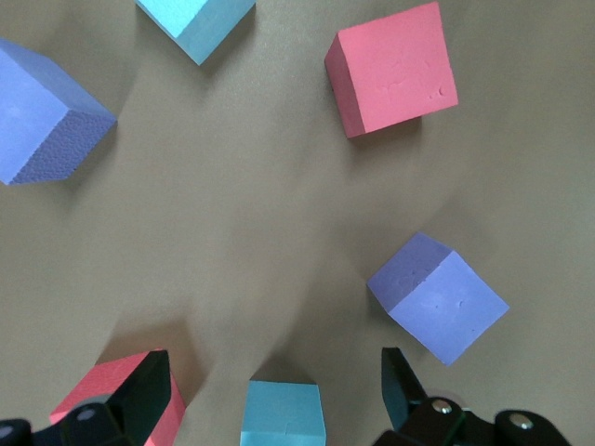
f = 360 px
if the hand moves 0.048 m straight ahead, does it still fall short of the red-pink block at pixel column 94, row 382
Yes

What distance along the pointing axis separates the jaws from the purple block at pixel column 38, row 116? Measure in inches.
Roughly 2.2 in

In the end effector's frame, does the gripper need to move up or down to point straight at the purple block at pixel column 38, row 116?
Up

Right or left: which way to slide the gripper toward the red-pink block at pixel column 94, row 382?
Left

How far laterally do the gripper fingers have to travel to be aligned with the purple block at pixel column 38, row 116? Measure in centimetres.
Left: 13.8 cm

